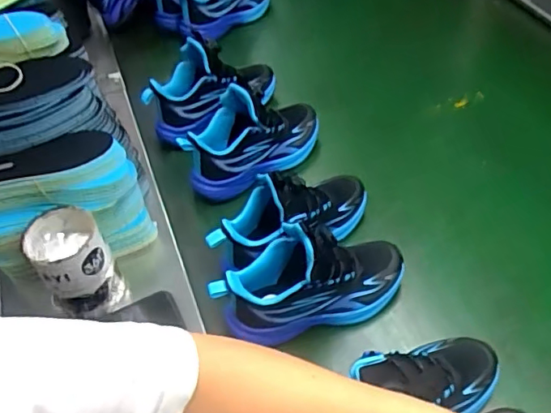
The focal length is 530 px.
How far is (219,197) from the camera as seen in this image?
31.02 inches

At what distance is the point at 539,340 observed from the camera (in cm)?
59.9

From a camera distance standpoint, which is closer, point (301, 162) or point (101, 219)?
point (101, 219)

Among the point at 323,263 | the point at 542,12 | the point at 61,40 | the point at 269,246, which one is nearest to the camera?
the point at 323,263

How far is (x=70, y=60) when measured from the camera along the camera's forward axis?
697 mm

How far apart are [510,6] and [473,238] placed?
66.7 cm

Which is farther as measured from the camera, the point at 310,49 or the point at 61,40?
the point at 310,49

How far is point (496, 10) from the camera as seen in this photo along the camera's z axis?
1140 mm

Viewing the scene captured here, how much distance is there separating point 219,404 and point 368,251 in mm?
374

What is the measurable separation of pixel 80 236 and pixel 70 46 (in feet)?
0.85

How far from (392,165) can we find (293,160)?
0.528 ft

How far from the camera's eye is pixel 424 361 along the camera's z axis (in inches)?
20.81

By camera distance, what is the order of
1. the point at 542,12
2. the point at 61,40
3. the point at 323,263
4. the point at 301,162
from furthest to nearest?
the point at 542,12 → the point at 301,162 → the point at 61,40 → the point at 323,263

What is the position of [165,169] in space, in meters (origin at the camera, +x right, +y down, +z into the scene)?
(-0.177, -0.058, 0.876)

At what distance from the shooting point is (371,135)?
2.981ft

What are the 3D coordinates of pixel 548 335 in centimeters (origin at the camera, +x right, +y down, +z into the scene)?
(32.1, 15.2, 60.1)

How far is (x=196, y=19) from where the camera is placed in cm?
106.8

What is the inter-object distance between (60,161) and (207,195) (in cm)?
21.1

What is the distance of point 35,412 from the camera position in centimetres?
24.0

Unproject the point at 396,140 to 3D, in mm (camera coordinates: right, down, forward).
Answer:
(203, -108, 887)

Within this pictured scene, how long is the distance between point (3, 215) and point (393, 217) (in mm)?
507

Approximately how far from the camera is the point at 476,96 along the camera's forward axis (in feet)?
3.01

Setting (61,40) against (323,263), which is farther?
(61,40)
